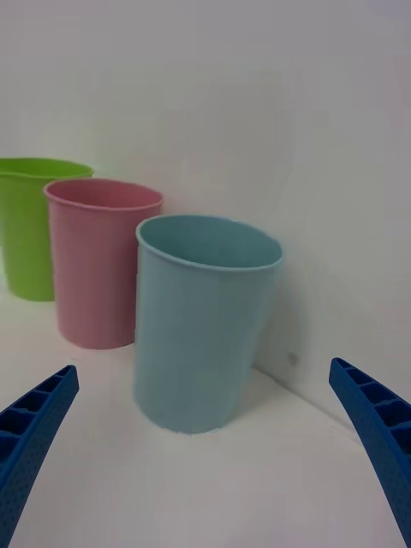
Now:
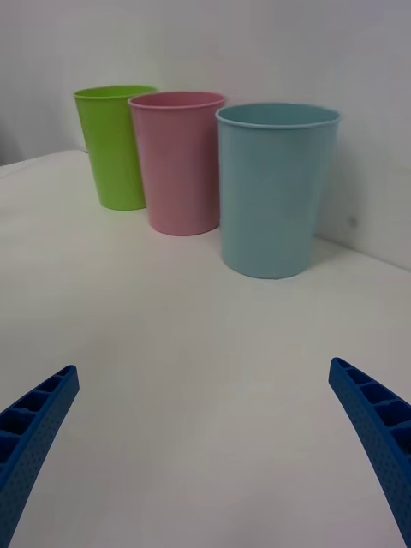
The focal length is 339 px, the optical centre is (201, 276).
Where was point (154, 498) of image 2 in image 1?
out of view
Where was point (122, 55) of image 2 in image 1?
[65, 128]
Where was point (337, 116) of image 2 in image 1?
[280, 254]
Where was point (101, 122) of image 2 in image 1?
[15, 201]
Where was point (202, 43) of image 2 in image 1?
[148, 137]
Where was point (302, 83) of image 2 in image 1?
[248, 202]
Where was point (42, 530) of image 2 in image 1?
out of view
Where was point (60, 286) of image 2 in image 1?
out of view
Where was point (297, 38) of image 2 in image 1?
[245, 156]
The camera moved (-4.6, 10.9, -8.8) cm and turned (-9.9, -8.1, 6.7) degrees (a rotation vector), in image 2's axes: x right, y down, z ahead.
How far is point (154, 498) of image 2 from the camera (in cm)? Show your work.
In image 1: out of view, so can't triangulate
Depth: about 27.4 cm
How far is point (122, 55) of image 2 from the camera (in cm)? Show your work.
In image 1: (65, 128)
Lens distortion: too large to triangulate
Depth: about 75.1 cm
